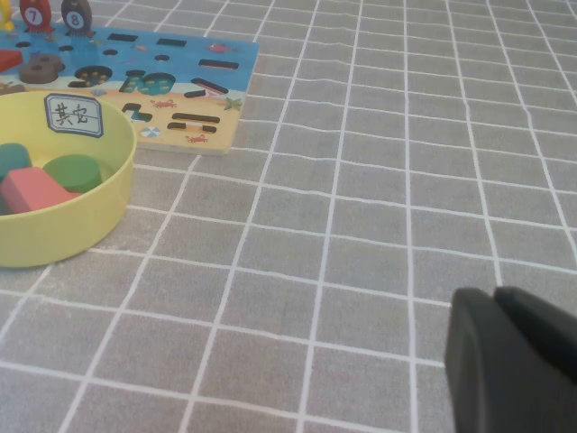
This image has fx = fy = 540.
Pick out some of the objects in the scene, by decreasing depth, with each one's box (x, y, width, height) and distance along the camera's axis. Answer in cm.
- brown wooden toy piece: [19, 54, 45, 30], 43.8 cm
- blue wooden puzzle board: [0, 21, 259, 133], 43.2 cm
- green toy block: [43, 154, 59, 39], 33.1 cm
- red toy block: [0, 167, 81, 47], 28.4 cm
- yellow round bowl: [0, 91, 137, 176], 27.3 cm

